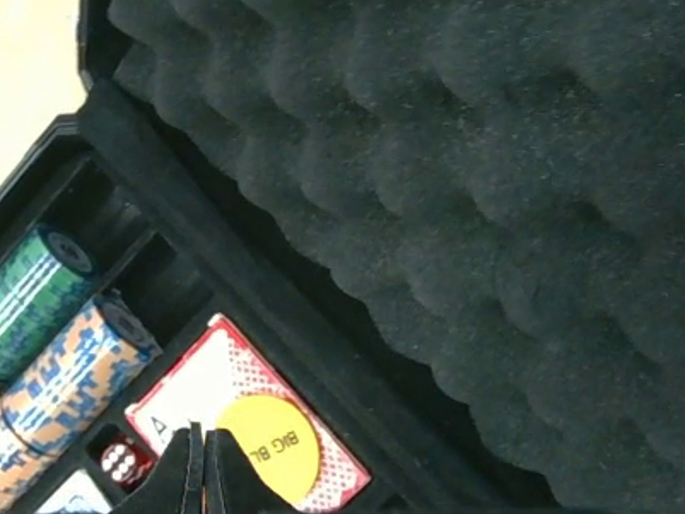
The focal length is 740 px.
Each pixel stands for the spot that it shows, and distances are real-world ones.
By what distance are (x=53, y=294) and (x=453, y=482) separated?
185 millimetres

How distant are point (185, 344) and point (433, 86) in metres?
0.166

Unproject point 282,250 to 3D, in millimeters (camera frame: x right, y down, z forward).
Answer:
(-23, -3, 282)

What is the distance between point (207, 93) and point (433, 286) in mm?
112

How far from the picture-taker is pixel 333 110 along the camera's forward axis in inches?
9.65

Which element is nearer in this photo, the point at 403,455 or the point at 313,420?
the point at 403,455

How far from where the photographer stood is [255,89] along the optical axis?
266 mm

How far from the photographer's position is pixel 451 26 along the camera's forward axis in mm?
199

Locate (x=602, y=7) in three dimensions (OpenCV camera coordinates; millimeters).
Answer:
(55, -54, 172)

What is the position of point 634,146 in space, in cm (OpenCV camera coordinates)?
(6.6, -2.6, 18.3)

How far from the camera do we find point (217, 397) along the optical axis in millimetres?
314

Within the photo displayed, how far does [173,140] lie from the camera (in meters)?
0.297

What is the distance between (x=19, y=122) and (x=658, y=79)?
31.9 cm

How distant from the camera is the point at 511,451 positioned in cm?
25.7

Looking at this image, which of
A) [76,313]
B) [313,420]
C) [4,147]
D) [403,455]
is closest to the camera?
[403,455]

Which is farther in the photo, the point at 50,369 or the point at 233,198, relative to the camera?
the point at 50,369

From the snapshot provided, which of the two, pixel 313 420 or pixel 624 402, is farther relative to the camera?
pixel 313 420

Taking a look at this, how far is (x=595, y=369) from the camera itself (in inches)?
8.79

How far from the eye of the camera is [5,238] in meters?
0.327

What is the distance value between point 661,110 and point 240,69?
14.3 centimetres

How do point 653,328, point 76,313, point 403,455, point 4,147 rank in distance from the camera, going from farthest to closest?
1. point 4,147
2. point 76,313
3. point 403,455
4. point 653,328

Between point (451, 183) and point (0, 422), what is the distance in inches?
9.00

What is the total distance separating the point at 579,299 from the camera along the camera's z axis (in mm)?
215
